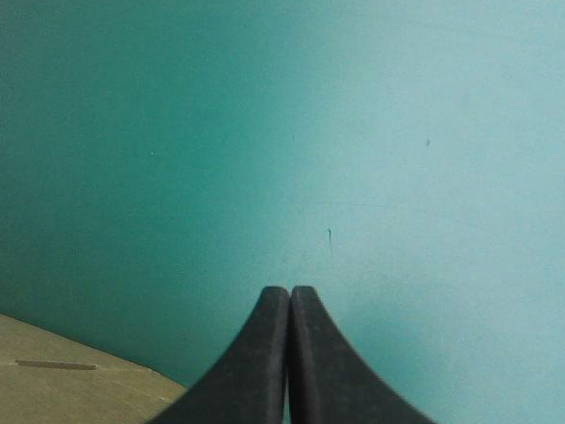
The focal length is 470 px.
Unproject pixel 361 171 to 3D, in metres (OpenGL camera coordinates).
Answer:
(0.054, 0.028, -0.323)

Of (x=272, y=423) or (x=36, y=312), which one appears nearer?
(x=272, y=423)

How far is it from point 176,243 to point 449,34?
0.243 m

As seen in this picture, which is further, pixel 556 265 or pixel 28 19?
pixel 28 19

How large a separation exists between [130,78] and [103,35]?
0.049m

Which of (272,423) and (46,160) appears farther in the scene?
(46,160)

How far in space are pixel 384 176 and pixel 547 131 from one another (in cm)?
10.6

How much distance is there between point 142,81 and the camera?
372mm

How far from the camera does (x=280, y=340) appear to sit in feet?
0.302

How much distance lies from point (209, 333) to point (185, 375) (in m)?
0.030

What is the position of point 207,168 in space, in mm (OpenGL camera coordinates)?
(-55, 32, -346)

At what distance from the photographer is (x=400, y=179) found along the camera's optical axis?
31.7cm

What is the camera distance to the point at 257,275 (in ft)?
1.055

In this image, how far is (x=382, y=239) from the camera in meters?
0.310

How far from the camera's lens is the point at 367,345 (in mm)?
298

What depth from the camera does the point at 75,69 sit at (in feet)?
1.264

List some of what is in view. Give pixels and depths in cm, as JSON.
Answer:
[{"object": "teal-green cover", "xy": [265, 133], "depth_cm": 34.3}]

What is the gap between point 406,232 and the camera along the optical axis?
1.011 feet
